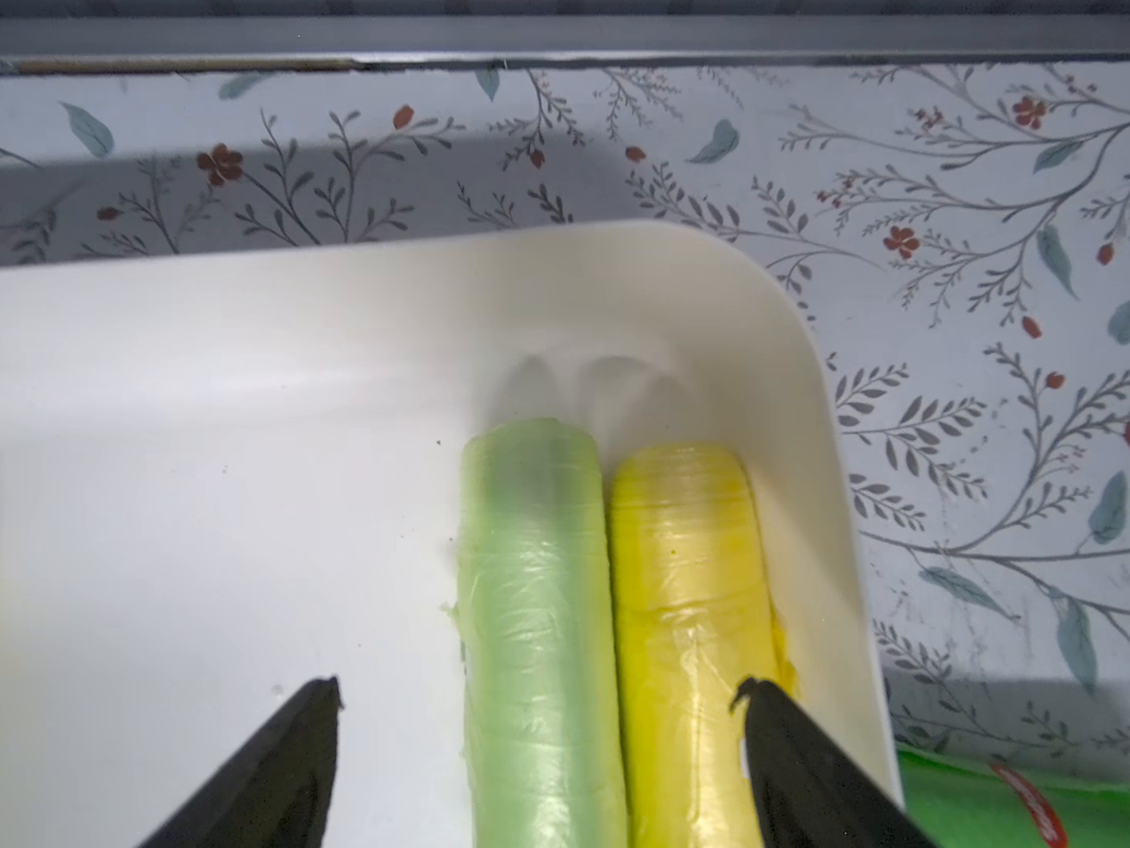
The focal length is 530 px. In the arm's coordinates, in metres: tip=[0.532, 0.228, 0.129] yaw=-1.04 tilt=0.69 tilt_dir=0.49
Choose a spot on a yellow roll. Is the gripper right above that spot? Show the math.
Yellow roll: pixel (689, 586)
Spot straight below the gripper: (542, 646)
Gap right in the image: about 0.044 m
Gap up in the image: about 0.016 m
Image right, in the arm's axes = (cos(yaw), sin(yaw)) = (cos(-1.04), sin(-1.04)) = (0.506, -0.862)
Image up, in the arm's axes = (-sin(yaw), cos(yaw)) = (0.862, 0.506)
Move = gap right * image right + gap up * image up = 0.044 * (0.506, -0.862) + 0.016 * (0.862, 0.506) = (0.036, -0.030) m
Target = tip + move = (0.532, 0.228) + (0.036, -0.030) = (0.568, 0.198) m
Distance to move = sqrt(0.036^2 + (-0.030)^2) = 0.047 m
Lined up (within 0.02 m)? 0.047 >= 0.02, so no
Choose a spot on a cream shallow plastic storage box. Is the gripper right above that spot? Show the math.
Cream shallow plastic storage box: pixel (187, 408)
Spot straight below the gripper: (542, 646)
Gap right in the image: about -0.135 m
Gap up in the image: about 0.072 m
Image right, in the arm's axes = (cos(yaw), sin(yaw)) = (cos(-1.04), sin(-1.04)) = (0.506, -0.862)
Image up, in the arm's axes = (-sin(yaw), cos(yaw)) = (0.862, 0.506)
Move = gap right * image right + gap up * image up = -0.135 * (0.506, -0.862) + 0.072 * (0.862, 0.506) = (-0.006, 0.153) m
Target = tip + move = (0.532, 0.228) + (-0.006, 0.153) = (0.526, 0.381) m
Distance to move = sqrt((-0.006)^2 + 0.153^2) = 0.153 m
Lined up (within 0.02 m)? 0.153 >= 0.02, so no
